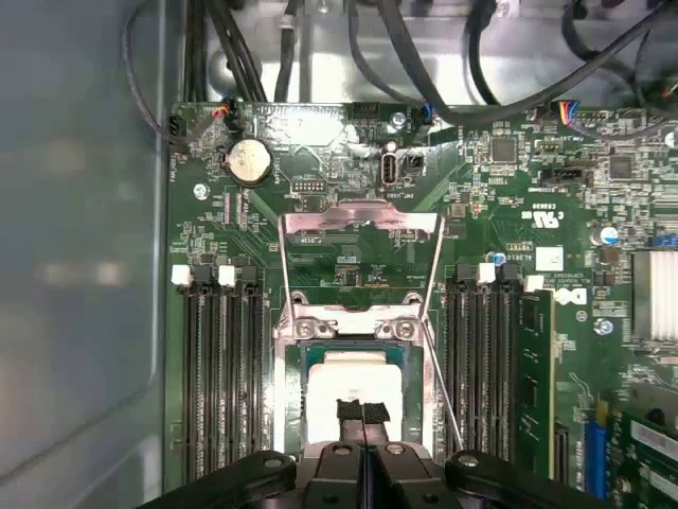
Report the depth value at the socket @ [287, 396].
It's roughly 0.200 m from the lens.
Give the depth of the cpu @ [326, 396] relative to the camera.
It's roughly 0.194 m from the lens.
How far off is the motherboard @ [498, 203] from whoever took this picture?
About 0.205 m from the camera.
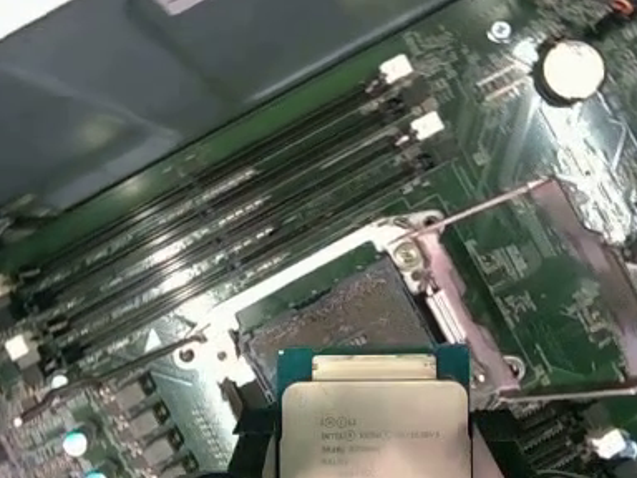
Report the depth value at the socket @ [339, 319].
It's roughly 0.225 m from the lens.
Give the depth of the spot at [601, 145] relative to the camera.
It's roughly 0.221 m from the lens.
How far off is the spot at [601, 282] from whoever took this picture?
About 0.223 m from the camera.
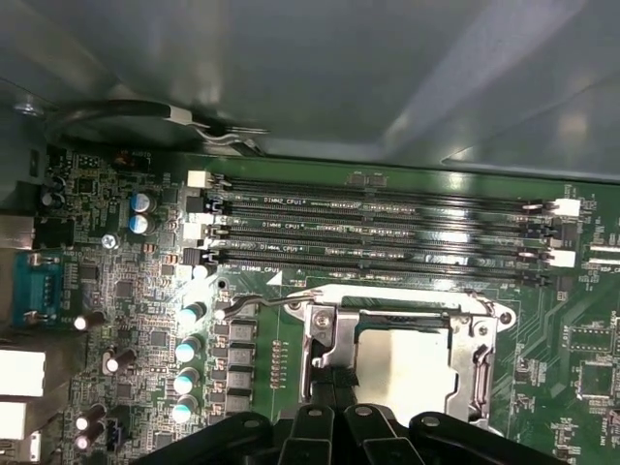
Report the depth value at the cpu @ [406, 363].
It's roughly 0.165 m from the lens.
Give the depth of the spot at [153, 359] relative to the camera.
It's roughly 0.171 m from the lens.
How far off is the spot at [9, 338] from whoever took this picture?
About 0.148 m from the camera.
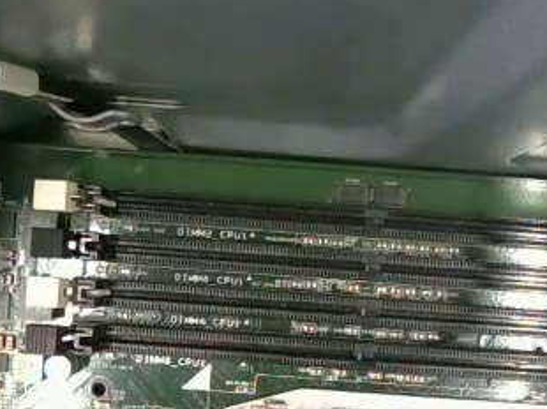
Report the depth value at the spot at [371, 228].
It's roughly 0.164 m from the lens.
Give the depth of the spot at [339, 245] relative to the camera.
It's roughly 0.164 m from the lens.
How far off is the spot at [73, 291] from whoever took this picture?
About 0.148 m from the camera.
